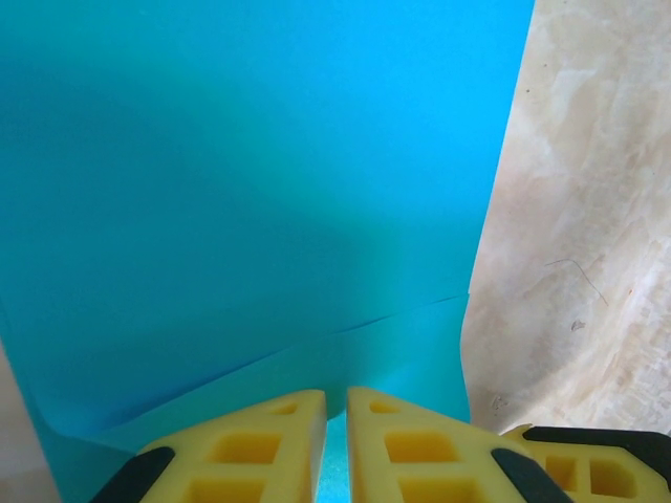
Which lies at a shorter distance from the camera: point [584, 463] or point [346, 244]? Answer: point [346, 244]
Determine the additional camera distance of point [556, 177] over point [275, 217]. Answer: 0.052 m
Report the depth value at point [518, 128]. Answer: 0.103 m
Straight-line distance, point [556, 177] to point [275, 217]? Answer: 0.095 m
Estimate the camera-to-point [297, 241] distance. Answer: 0.074 m
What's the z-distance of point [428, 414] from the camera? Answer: 0.075 m
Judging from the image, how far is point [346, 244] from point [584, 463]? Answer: 0.085 m
